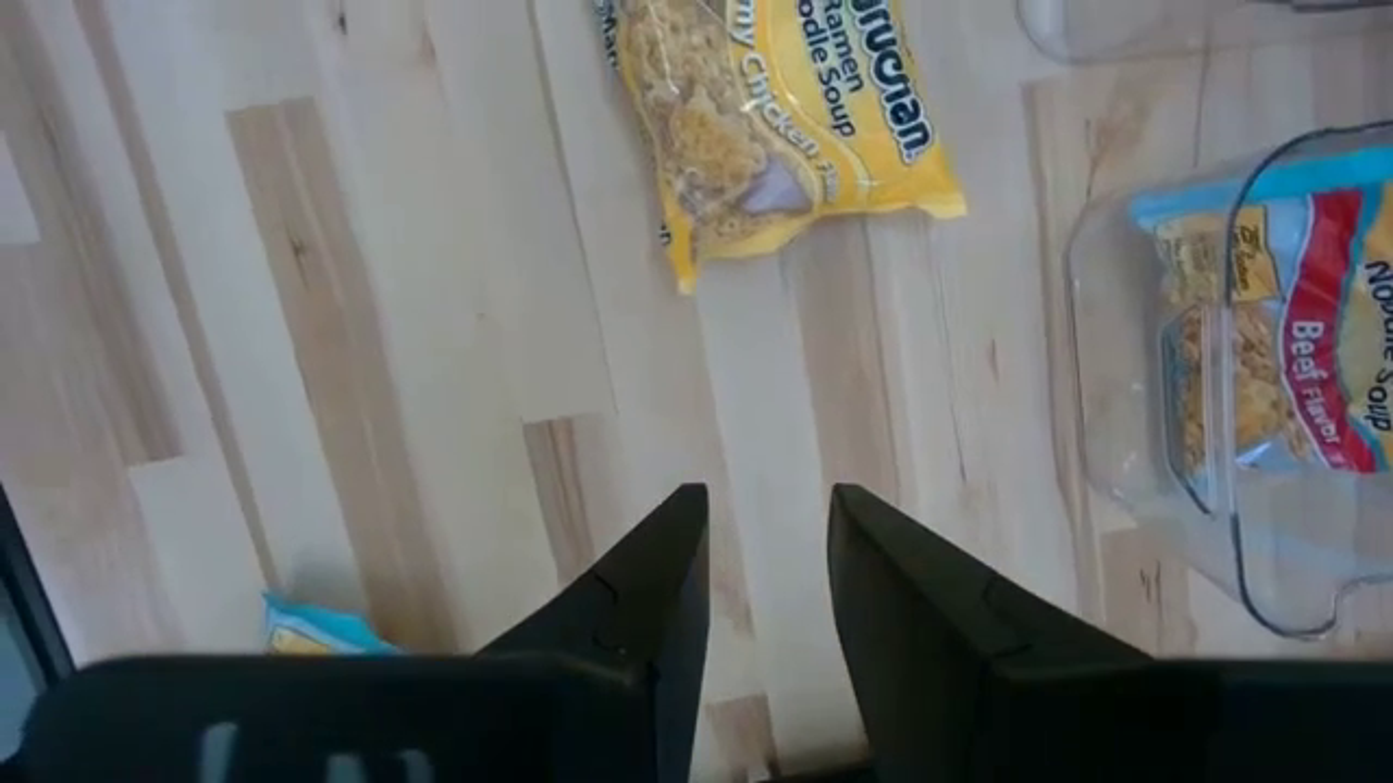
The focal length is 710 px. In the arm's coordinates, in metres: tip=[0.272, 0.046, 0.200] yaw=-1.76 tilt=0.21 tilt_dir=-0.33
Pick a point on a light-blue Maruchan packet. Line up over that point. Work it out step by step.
Light-blue Maruchan packet: pixel (307, 629)
Going straight down, the gripper lands at: (713, 369)
Offset right in the image ≈ -0.181 m
Offset up in the image ≈ -0.114 m
Image right, in the arm's axes = (cos(yaw), sin(yaw)) = (cos(-1.76), sin(-1.76)) = (-0.188, -0.982)
Image up, in the arm's axes = (-sin(yaw), cos(yaw)) = (0.982, -0.188)
Move = offset right × image right + offset up × image up = -0.181 × (-0.188, -0.982) + (-0.114) × (0.982, -0.188) = (-0.078, 0.199) m
Goal = tip + move = (0.272, 0.046) + (-0.078, 0.199) = (0.194, 0.245) m
Length of the move = √((-0.078)² + 0.199²) = 0.214 m
Lined up before moving (within 0.02 m)? 0.214 ≥ 0.02, so no
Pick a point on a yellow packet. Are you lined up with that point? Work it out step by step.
Yellow packet: pixel (771, 85)
Going straight down, the gripper lands at: (713, 369)
Offset right in the image ≈ 0.019 m
Offset up in the image ≈ 0.112 m
Image right, in the arm's axes = (cos(yaw), sin(yaw)) = (cos(-1.76), sin(-1.76)) = (-0.188, -0.982)
Image up, in the arm's axes = (-sin(yaw), cos(yaw)) = (0.982, -0.188)
Move = offset right × image right + offset up × image up = 0.019 × (-0.188, -0.982) + 0.112 × (0.982, -0.188) = (0.106, -0.040) m
Goal = tip + move = (0.272, 0.046) + (0.106, -0.040) = (0.378, 0.006) m
Length of the move = √(0.106² + (-0.040)²) = 0.113 m
Lined up (within 0.02 m)? 0.113 ≥ 0.02, so no
